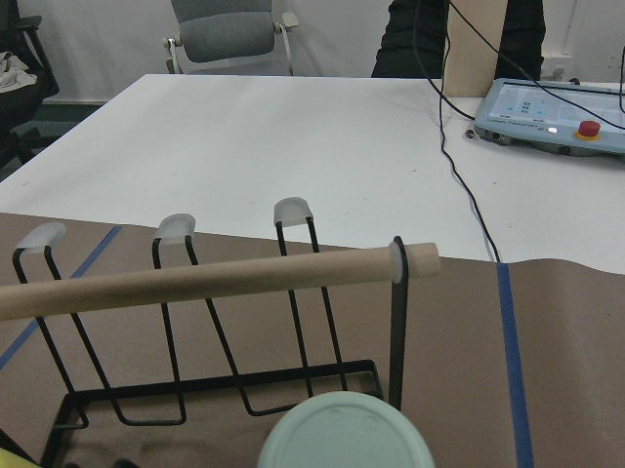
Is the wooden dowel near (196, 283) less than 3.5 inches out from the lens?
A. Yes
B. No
B
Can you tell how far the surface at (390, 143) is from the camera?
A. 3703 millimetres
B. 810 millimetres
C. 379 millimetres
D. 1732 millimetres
B
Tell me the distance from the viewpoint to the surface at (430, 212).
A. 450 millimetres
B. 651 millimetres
B
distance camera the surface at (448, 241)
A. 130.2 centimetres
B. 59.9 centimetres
B
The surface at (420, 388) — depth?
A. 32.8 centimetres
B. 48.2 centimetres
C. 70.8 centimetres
A
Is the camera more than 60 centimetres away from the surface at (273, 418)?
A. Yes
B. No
B
